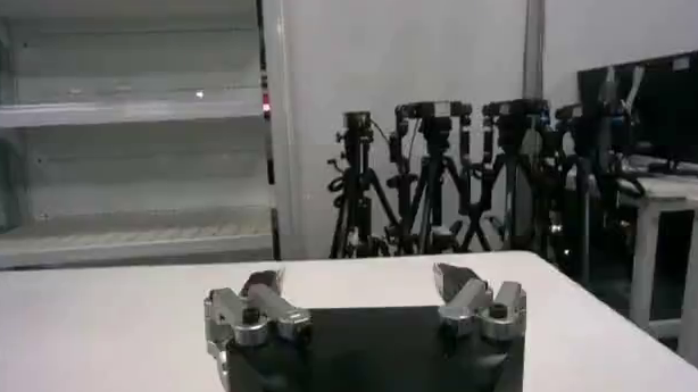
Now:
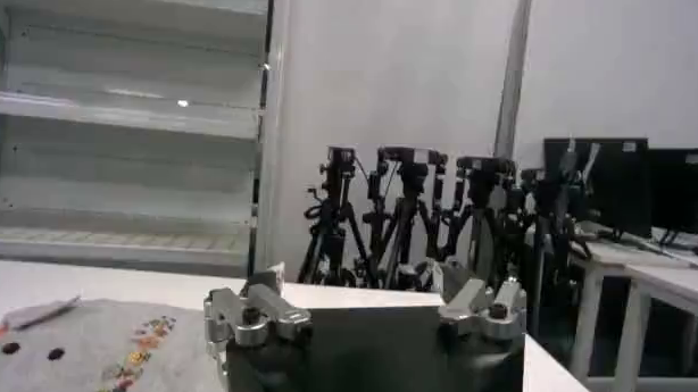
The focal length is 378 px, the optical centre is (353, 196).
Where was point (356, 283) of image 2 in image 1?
[389, 251]
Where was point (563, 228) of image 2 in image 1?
[608, 167]
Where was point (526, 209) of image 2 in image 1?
[564, 151]
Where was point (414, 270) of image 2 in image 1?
[449, 231]
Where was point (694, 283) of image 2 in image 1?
out of view
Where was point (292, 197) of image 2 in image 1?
[312, 171]
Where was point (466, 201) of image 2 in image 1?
[497, 151]
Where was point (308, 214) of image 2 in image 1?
[331, 186]
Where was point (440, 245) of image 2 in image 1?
[474, 202]
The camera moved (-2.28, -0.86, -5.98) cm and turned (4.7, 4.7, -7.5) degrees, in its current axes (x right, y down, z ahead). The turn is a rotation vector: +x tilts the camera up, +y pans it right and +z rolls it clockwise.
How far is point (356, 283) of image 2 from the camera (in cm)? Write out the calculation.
Same point in image 1: (389, 251)
Lens distortion: small
Corrected for the turn = (389, 251) rotated by (-4.7, -4.7, 7.5) degrees = (349, 285)
Shift in x = 349 - 356 = -7 px, too small to triangulate
Depth: about 124.1 cm
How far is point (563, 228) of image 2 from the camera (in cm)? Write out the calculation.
Same point in image 1: (608, 167)
Lens distortion: small
Corrected for the turn = (608, 167) rotated by (-4.7, -4.7, 7.5) degrees = (565, 229)
Shift in x = 565 - 563 = 2 px, too small to triangulate
Depth: about 129.5 cm
